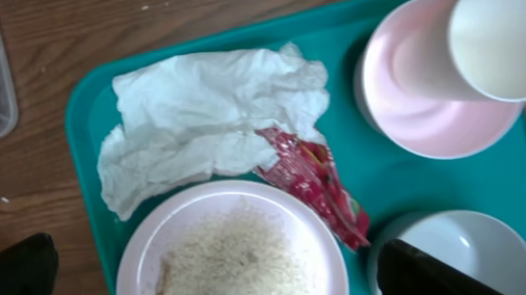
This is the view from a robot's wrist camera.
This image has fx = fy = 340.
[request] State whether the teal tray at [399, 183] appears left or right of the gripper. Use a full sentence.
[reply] Horizontally, the teal tray is offset from the gripper to the right.
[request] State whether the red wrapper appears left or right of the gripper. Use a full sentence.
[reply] Horizontally, the red wrapper is offset from the gripper to the right.
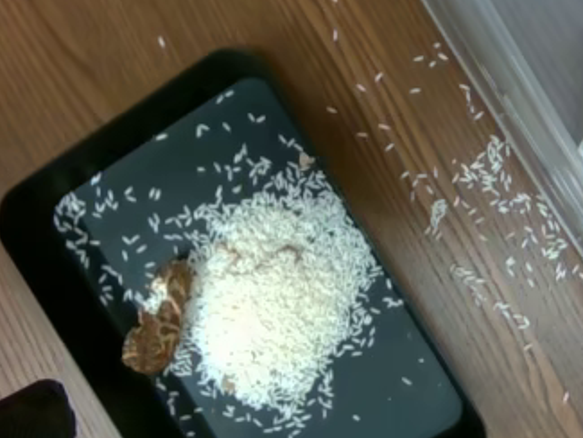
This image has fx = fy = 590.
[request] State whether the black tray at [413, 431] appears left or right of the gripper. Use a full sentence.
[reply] Horizontally, the black tray is offset from the gripper to the right.
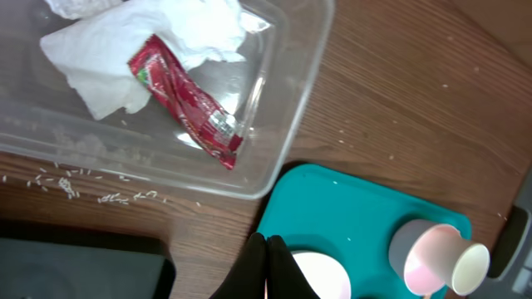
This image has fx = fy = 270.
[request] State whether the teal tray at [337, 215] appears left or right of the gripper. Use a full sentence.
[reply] Horizontally, the teal tray is offset from the gripper to the right.
